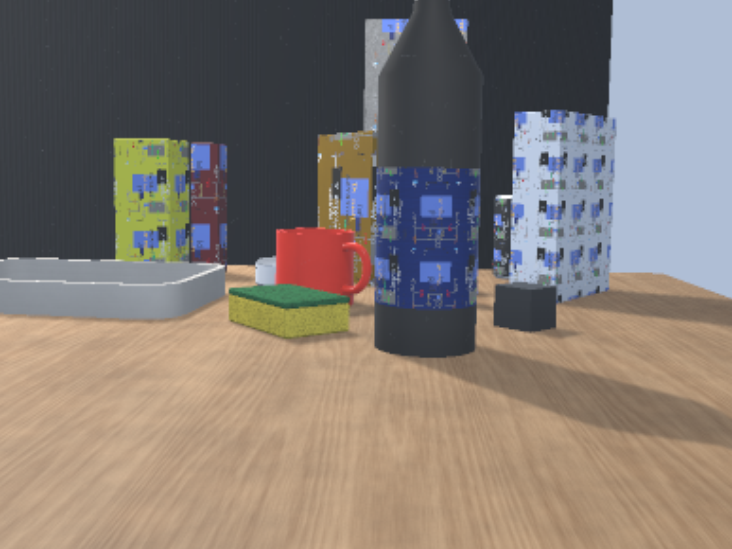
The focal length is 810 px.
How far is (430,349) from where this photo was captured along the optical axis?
673 millimetres

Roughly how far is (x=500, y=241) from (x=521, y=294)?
40.7 cm

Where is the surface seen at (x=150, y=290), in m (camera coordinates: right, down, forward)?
(-0.220, 0.016, 0.822)

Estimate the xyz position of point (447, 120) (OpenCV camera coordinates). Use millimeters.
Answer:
(65, -124, 652)

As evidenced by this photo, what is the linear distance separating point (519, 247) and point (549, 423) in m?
0.508

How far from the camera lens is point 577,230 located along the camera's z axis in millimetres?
1002

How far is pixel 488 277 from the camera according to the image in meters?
1.217

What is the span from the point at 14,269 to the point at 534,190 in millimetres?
668

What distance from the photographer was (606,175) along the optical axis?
1.056 metres

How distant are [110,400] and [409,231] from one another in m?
0.270

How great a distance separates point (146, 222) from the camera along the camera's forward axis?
1.082 meters

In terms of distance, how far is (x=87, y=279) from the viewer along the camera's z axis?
1.044 metres

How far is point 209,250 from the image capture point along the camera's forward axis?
1.185 m

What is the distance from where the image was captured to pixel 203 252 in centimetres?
118.6

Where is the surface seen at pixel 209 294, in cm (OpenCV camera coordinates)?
(-18.2, 2.2, 93.4)

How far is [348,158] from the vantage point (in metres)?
1.126
